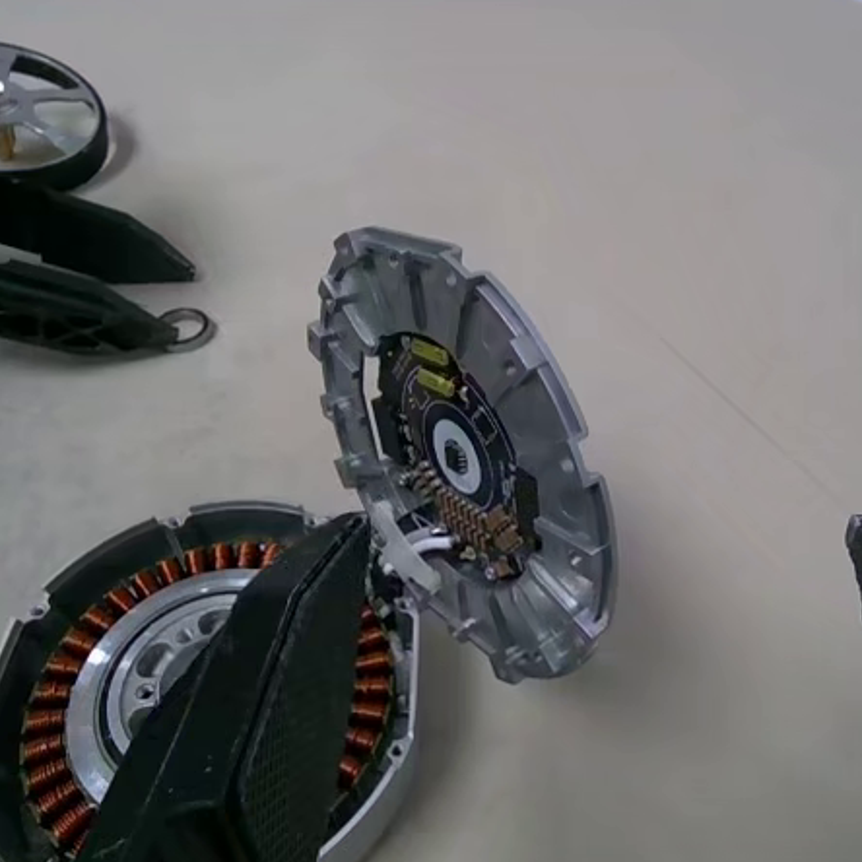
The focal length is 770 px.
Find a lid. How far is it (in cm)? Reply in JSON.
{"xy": [451, 408], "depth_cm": 14.8}
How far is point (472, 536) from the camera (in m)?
0.16
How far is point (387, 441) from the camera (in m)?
0.17
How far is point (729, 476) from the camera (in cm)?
24.3
